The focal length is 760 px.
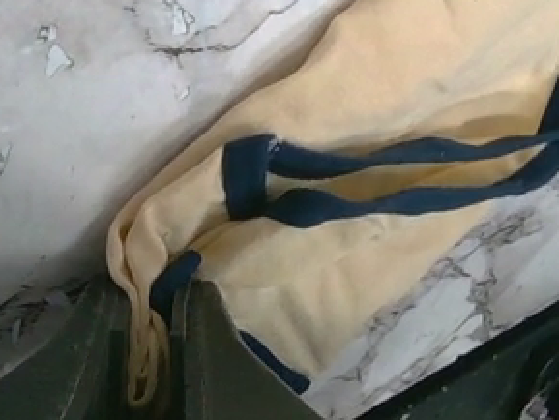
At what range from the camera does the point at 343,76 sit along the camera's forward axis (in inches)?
6.28

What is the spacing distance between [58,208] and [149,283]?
0.078 ft

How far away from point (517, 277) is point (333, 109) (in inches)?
6.94

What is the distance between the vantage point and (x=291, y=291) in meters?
0.18

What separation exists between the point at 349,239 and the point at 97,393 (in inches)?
4.10

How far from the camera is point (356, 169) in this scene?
6.72 inches

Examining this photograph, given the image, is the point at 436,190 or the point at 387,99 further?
the point at 436,190

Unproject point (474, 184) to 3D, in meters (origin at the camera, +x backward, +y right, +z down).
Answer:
(-0.204, 0.050, -0.007)

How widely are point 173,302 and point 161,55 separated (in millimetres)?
45

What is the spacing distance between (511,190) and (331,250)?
0.06 meters

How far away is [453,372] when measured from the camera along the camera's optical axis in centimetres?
32.7

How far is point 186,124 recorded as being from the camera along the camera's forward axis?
0.14 m

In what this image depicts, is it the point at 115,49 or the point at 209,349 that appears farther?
the point at 115,49

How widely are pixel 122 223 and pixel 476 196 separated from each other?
0.10 metres

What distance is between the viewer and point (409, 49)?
168 mm

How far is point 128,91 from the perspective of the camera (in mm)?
128

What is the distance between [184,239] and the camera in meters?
0.15

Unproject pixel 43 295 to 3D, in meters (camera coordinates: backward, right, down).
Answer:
(-0.139, -0.044, 0.016)

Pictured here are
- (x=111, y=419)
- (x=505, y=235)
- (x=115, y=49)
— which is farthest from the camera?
(x=505, y=235)

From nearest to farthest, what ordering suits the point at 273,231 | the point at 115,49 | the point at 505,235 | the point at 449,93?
the point at 115,49 → the point at 273,231 → the point at 449,93 → the point at 505,235

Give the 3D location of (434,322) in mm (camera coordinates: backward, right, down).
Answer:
(-275, 54, 39)

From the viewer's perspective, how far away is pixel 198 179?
144mm

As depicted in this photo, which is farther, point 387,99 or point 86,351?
point 387,99
